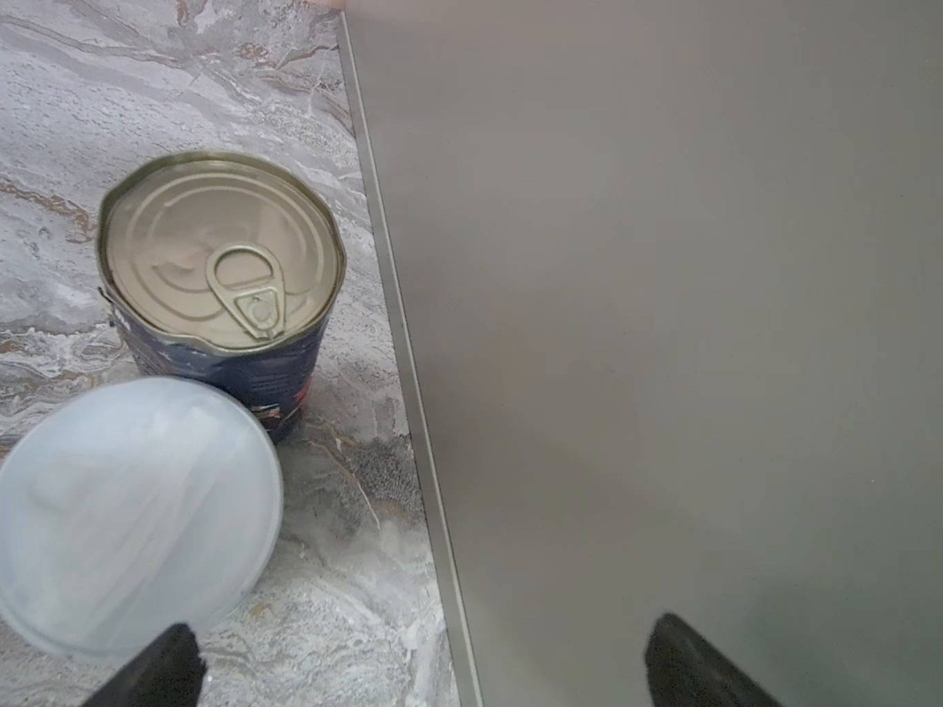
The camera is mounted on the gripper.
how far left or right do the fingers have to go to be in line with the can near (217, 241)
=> 64 millimeters to the left
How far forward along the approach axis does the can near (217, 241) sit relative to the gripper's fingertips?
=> Approx. 93 millimeters
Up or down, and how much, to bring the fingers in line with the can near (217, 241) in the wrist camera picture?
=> 59 millimeters up
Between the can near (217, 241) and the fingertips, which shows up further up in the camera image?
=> The can near (217, 241)
